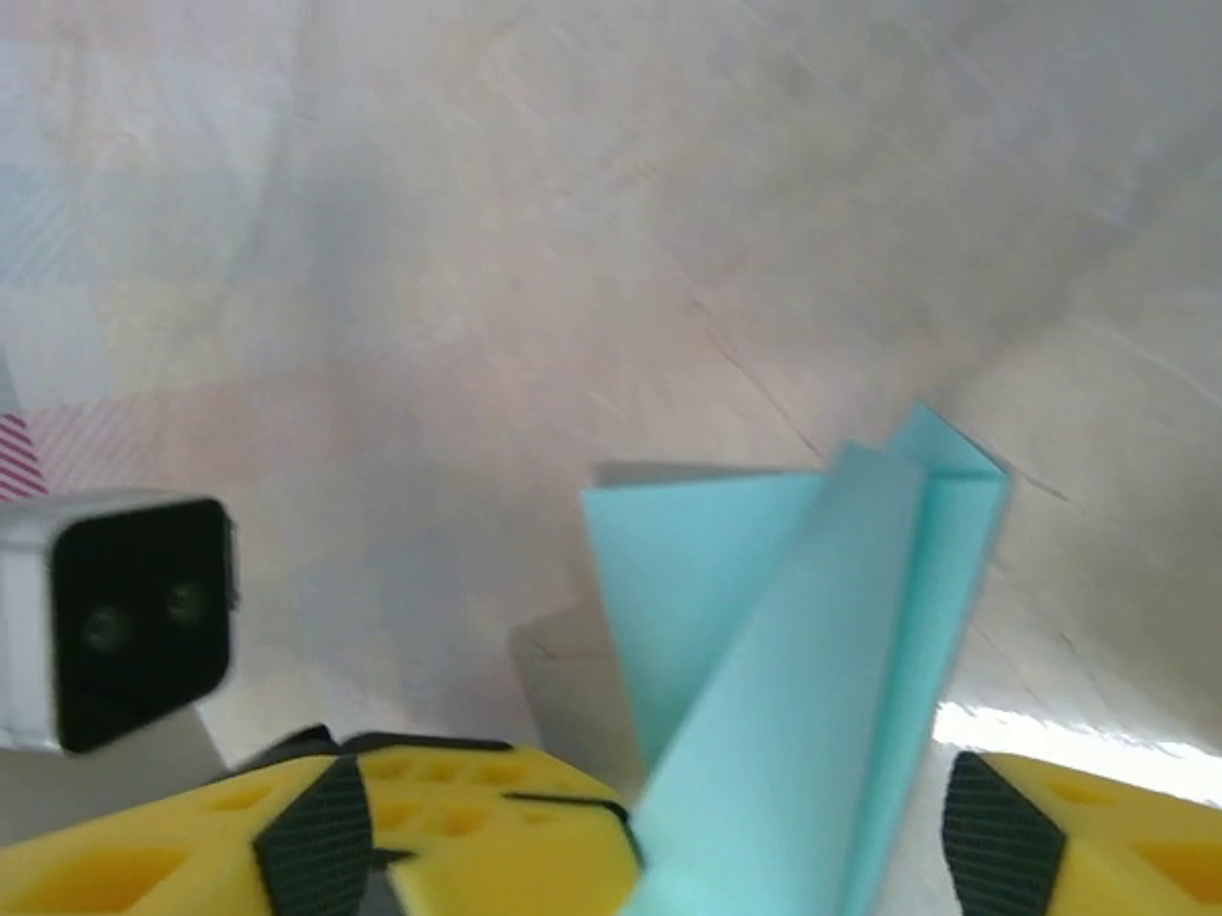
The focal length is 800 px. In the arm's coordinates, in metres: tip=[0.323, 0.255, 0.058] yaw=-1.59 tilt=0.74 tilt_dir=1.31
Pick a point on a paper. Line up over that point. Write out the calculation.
Paper: pixel (786, 611)
Going straight down, the gripper lands at: (819, 673)
Gap right in the image ≈ -0.006 m
Gap up in the image ≈ 0.009 m
Image right, in the arm's axes = (cos(yaw), sin(yaw)) = (cos(-1.59), sin(-1.59)) = (-0.019, -1.000)
Image up, in the arm's axes = (-sin(yaw), cos(yaw)) = (1.000, -0.019)
Move = gap right × image right + gap up × image up = -0.006 × (-0.019, -1.000) + 0.009 × (1.000, -0.019) = (0.009, 0.006) m
Goal = tip + move = (0.323, 0.255) + (0.009, 0.006) = (0.332, 0.261) m
Length of the move = √(0.009² + 0.006²) = 0.011 m
Lined up to begin with (within 0.02 m)? 0.011 < 0.02, so yes
